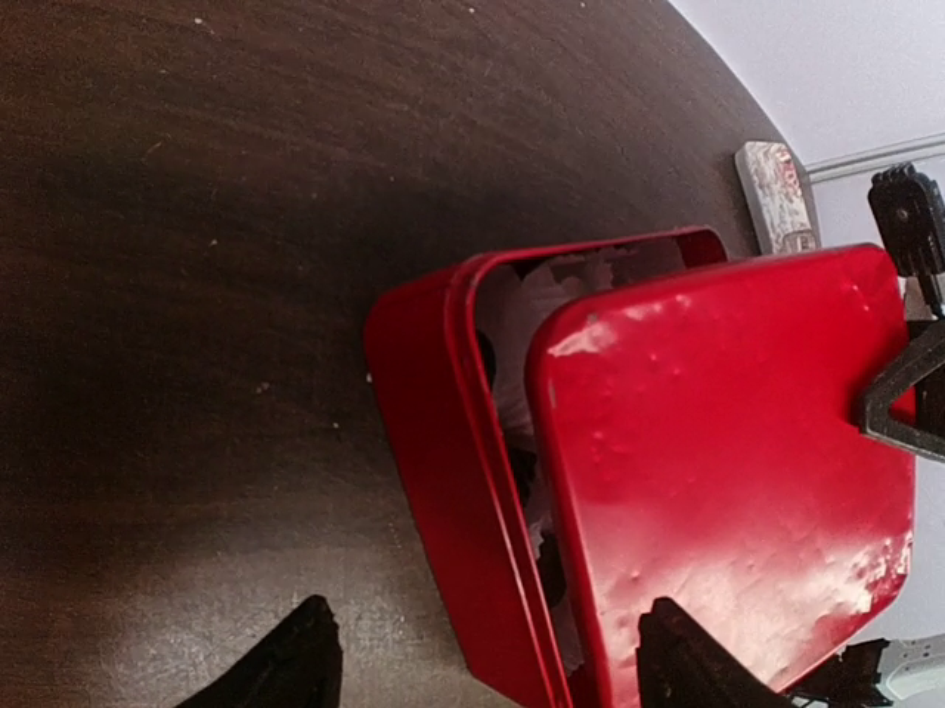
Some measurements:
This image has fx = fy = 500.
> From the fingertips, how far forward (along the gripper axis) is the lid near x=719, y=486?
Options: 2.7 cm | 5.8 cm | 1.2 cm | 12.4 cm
5.8 cm
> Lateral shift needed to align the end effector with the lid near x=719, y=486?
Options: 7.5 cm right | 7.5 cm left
7.5 cm right
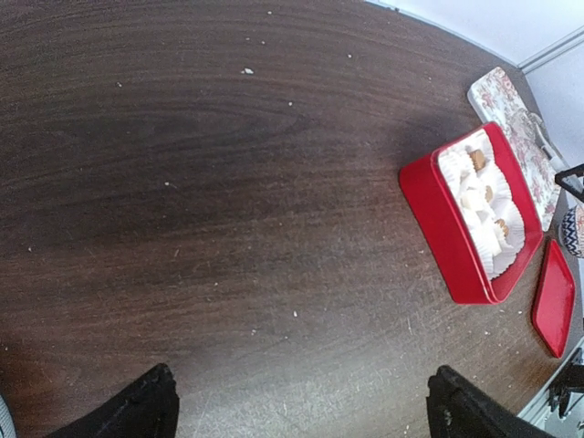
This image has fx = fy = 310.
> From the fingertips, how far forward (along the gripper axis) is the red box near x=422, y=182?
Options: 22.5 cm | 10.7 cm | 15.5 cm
22.5 cm
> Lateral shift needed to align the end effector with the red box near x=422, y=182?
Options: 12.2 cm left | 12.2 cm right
12.2 cm right
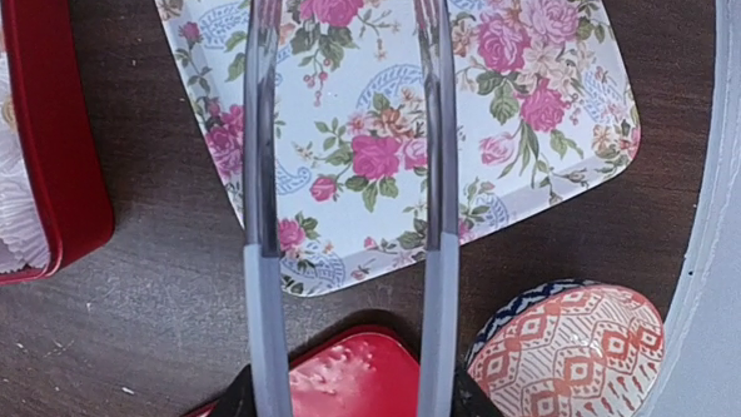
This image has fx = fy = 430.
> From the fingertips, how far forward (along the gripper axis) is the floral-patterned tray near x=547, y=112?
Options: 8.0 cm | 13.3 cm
13.3 cm
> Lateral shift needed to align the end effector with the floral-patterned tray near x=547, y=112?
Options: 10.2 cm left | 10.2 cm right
10.2 cm right
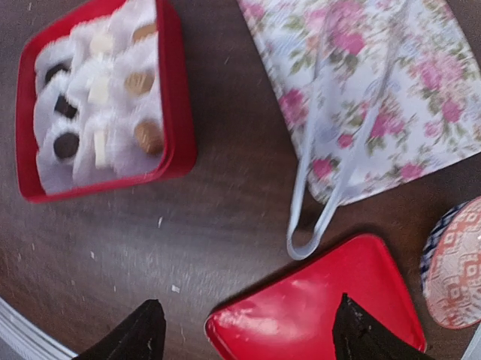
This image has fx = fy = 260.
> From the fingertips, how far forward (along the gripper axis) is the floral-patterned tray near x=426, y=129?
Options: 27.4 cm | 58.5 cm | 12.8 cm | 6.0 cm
12.8 cm
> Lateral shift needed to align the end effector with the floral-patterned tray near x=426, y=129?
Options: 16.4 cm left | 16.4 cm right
16.4 cm right
